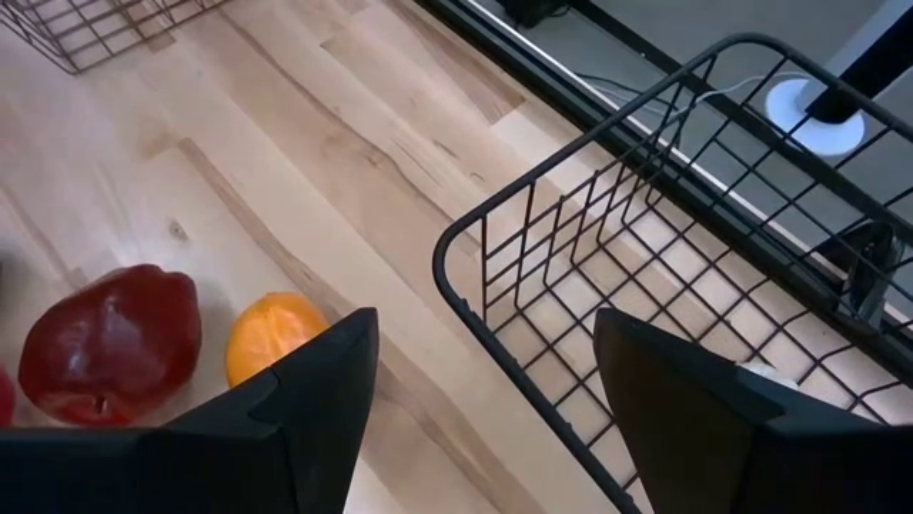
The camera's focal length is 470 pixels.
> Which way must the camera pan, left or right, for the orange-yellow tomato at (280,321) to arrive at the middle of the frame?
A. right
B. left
B. left
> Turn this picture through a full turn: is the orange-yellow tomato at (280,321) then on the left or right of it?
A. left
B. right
A. left
